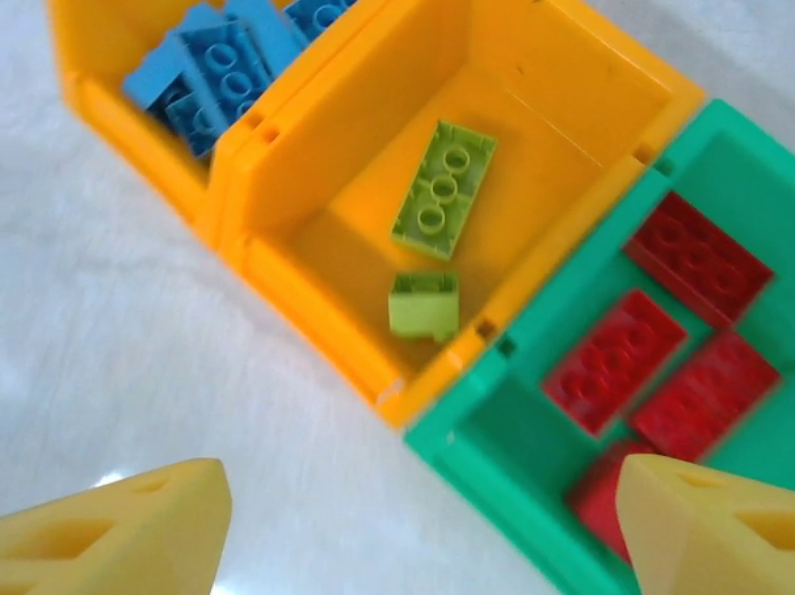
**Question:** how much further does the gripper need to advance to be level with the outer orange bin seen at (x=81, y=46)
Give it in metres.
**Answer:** around 0.200 m

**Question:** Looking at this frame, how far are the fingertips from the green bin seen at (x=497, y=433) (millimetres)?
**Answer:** around 165 mm

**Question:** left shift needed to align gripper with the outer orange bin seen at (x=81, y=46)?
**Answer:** yes

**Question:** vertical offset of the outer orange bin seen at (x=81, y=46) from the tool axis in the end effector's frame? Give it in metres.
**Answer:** 0.069 m up

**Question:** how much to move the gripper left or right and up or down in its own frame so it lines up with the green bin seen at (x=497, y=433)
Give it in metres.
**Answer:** 0.039 m right / 0.100 m down

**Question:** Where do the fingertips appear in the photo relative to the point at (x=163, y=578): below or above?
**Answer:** above

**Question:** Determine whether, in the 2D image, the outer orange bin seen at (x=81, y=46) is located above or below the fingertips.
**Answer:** above

